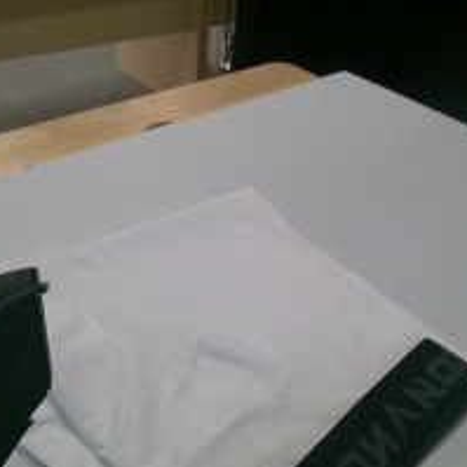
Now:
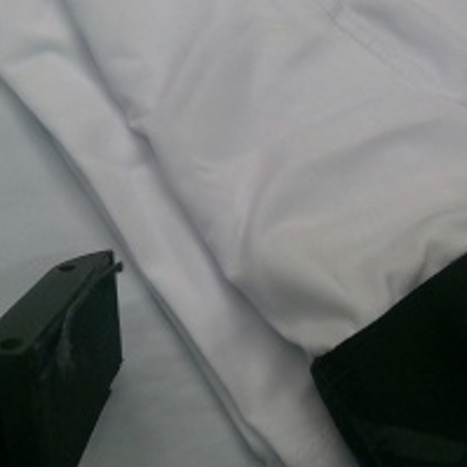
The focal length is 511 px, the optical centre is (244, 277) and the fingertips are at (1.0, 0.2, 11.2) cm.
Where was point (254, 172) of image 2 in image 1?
[167, 465]
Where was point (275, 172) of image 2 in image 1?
[179, 461]
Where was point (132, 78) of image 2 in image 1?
[93, 429]
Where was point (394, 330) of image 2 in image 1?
out of view
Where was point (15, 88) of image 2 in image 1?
[30, 451]
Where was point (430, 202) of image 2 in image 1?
[263, 458]
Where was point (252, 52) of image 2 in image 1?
[155, 396]
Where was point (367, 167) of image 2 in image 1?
[227, 445]
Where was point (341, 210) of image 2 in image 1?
out of view
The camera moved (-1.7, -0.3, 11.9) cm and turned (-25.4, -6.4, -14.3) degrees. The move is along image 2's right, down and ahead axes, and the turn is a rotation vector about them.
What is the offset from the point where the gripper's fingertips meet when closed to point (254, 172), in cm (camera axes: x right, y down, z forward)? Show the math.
Match in image 1: (167, 465)
Lens distortion: too large to triangulate
Depth by eye ~ 12.0 cm
Right of the camera = (x - centre x) * depth / focal length = (254 - 244) * 12.0 / 511 = 0.2 cm
Down from the camera = (y - centre y) * depth / focal length = (172 - 277) * 12.0 / 511 = -2.5 cm
Offset = (right, down, depth) - fingertips = (0.2, -2.5, 12.0) - (1.0, 0.2, 11.2) = (-0.8, -2.7, 0.8) cm
If I closed now, would that point be between the fingertips? no
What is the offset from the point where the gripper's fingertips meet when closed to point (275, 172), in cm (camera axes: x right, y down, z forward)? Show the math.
Match in image 1: (179, 461)
Lens distortion: small
Corrected for the turn = (179, 461) rotated by (25.4, 6.4, 14.3) degrees = (225, 215)
Parallax in x = 225 - 275 = -50 px
Pixels from centre = 225 - 244 = -19 px
Depth = (focal length * move right - pixels from centre * move ahead) / parallax = (511 * (-1.7) - (-19) * 11.9) / (-50) = (-868.7 - (-226.1)) / (-50) = -642.6 / (-50) = 12.9 cm
Right of the camera = (x - centre x) * depth / focal length = (275 - 244) * 12.9 / 511 = 0.8 cm
Down from the camera = (y - centre y) * depth / focal length = (172 - 277) * 12.9 / 511 = -2.7 cm
Offset = (right, down, depth) - fingertips = (0.8, -2.7, 12.9) - (1.0, 0.2, 11.2) = (-0.2, -2.9, 1.7) cm
If I closed now, would that point be between the fingertips? no
